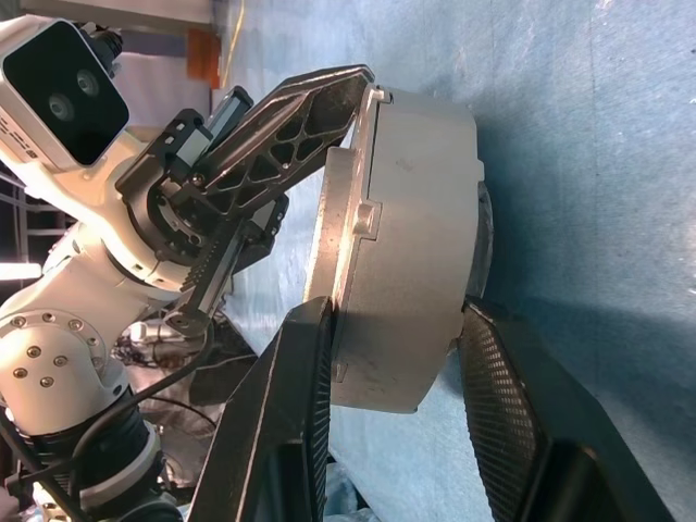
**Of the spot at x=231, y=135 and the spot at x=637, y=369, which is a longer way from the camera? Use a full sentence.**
Of the spot at x=231, y=135 and the spot at x=637, y=369, the camera is farther from the spot at x=231, y=135.

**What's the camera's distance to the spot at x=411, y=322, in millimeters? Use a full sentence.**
The spot at x=411, y=322 has a depth from the camera of 90 mm.

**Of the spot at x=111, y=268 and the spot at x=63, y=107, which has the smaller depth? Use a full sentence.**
In the depth comparison of the spot at x=111, y=268 and the spot at x=63, y=107, the closer one is the spot at x=63, y=107.

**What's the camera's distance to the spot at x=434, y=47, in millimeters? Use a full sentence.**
The distance between the lens and the spot at x=434, y=47 is 160 mm.

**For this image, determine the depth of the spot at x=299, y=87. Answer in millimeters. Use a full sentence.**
Measured from the camera, the spot at x=299, y=87 is 125 mm away.

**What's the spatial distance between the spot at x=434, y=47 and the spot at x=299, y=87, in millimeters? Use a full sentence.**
Taking depth into account, the spot at x=434, y=47 and the spot at x=299, y=87 are 66 mm apart.

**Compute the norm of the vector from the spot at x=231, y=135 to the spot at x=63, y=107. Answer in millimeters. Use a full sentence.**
Going straight from the spot at x=231, y=135 to the spot at x=63, y=107 covers 62 mm.

